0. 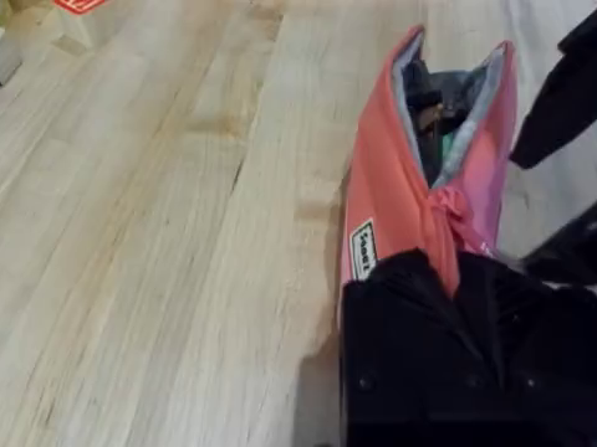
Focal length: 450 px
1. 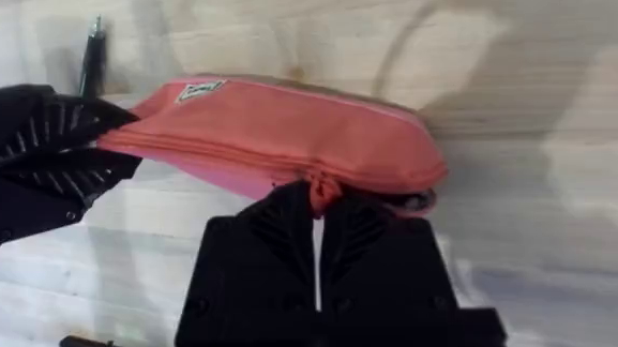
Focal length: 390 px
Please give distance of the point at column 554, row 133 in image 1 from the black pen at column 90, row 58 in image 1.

37.0 cm

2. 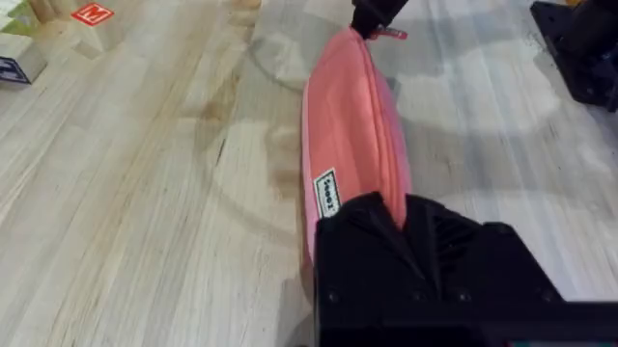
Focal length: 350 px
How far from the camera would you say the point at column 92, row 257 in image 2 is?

24.6 cm

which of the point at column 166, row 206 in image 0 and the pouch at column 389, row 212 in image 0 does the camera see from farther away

the point at column 166, row 206 in image 0

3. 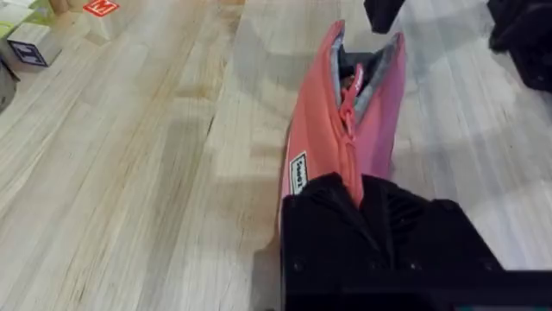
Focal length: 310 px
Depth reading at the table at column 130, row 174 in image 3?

27.8 cm

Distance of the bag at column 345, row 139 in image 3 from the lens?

20.4 cm

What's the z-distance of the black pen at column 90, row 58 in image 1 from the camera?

34.8 cm

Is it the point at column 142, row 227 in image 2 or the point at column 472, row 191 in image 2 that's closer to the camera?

the point at column 142, row 227 in image 2

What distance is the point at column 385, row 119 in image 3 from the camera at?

23.0 cm

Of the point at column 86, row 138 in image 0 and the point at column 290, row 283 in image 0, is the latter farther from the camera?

no

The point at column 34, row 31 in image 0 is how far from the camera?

38.5 cm

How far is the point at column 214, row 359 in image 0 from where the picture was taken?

25.0 cm

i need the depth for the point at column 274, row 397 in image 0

24.0 cm

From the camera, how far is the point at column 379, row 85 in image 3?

23.1 cm

